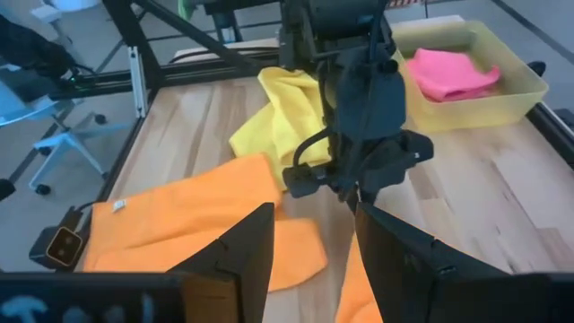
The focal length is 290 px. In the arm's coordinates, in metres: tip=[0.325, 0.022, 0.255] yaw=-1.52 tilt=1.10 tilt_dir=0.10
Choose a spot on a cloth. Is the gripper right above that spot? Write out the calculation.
Cloth: pixel (176, 216)
Where the gripper would land: below the image
Offset right in the image ≈ -0.207 m
Offset up in the image ≈ 0.177 m
Image right, in the arm's axes = (cos(yaw), sin(yaw)) = (cos(-1.52), sin(-1.52)) = (0.051, -0.999)
Image up, in the arm's axes = (-sin(yaw), cos(yaw)) = (0.999, 0.051)
Move = offset right · image right + offset up · image up = -0.207 · (0.051, -0.999) + 0.177 · (0.999, 0.051) = (0.166, 0.216) m
Target = tip + move = (0.325, 0.022) + (0.166, 0.216) = (0.491, 0.238) m
Distance to move = √(0.166² + 0.216²) = 0.272 m
Lined up (within 0.02 m)? 0.272 ≥ 0.02, so no
